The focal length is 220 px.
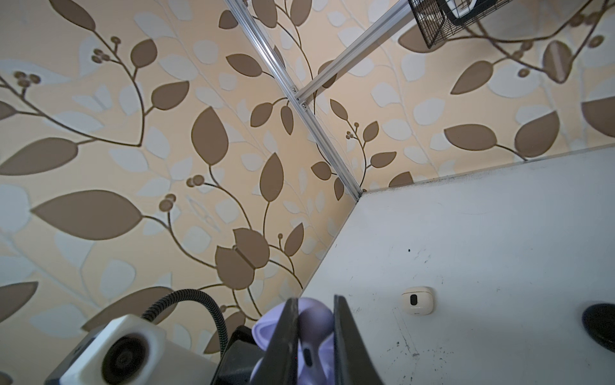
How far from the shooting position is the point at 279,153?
0.73 metres

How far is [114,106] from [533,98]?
2.946ft

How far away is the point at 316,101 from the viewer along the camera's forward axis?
760 millimetres

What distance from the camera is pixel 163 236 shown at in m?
0.50

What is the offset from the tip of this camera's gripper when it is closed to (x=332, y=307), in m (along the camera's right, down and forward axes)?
(0.040, 0.216, 0.417)

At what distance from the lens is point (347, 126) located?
0.75 meters

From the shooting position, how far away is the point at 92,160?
0.45 meters

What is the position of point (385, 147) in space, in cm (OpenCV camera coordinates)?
(23.1, -12.1, 71.1)

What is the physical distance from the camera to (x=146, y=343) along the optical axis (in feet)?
0.41

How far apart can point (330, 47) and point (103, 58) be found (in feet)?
1.79

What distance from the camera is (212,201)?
0.58 m

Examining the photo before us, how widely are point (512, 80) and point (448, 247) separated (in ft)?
1.14

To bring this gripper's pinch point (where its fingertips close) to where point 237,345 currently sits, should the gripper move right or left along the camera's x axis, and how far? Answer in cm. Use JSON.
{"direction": "left", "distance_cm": 5.6}

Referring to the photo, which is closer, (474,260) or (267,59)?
(474,260)

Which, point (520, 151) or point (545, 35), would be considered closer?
point (545, 35)

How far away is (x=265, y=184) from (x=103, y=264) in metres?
0.40

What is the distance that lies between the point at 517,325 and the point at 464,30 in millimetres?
498

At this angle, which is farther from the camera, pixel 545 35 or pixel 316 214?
pixel 316 214

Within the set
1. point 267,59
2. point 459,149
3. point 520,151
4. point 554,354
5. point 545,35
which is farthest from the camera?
point 267,59

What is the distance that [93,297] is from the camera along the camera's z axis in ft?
1.37

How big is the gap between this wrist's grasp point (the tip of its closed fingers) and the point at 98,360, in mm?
110

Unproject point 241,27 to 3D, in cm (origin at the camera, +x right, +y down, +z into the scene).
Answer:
(-24.3, -49.3, 71.2)

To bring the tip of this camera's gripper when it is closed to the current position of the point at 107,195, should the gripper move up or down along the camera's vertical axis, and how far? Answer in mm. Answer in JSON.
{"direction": "up", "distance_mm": 33}

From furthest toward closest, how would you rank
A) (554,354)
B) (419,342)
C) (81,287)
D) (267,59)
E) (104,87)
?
(267,59)
(104,87)
(81,287)
(419,342)
(554,354)

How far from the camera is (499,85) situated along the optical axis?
0.46m

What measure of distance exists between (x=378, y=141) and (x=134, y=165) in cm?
66.5

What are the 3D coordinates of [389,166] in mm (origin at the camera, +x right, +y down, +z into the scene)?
(255, -65, 746)
